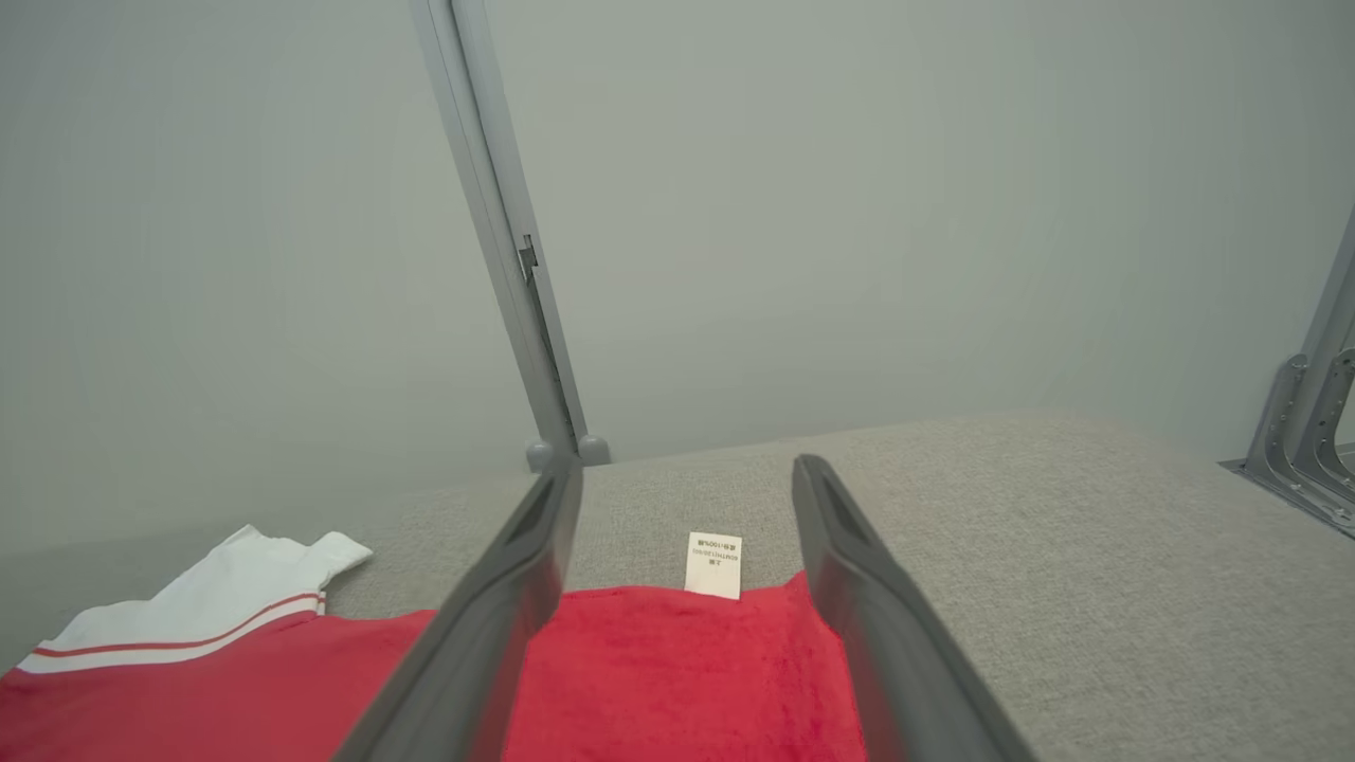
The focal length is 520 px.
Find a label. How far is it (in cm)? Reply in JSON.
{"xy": [712, 548], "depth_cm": 25.2}
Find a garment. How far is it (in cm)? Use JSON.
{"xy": [670, 673], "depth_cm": 19.5}
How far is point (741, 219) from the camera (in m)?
0.576
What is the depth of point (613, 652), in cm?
20.6
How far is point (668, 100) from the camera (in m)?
0.528
